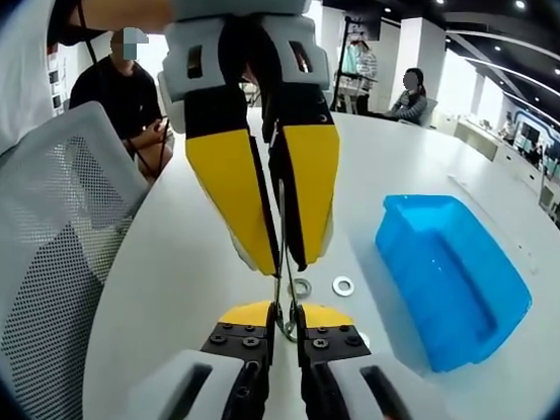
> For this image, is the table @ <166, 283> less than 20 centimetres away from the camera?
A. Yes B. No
A. Yes
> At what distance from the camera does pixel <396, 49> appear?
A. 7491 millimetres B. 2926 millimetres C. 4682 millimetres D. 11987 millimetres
B. 2926 millimetres
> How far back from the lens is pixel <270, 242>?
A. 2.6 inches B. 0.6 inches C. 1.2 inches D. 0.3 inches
A. 2.6 inches
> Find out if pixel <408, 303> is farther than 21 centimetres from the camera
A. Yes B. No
B. No
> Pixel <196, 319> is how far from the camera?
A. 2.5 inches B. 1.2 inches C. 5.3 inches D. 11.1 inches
C. 5.3 inches
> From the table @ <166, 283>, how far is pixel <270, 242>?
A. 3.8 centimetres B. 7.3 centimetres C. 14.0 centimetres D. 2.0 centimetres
C. 14.0 centimetres
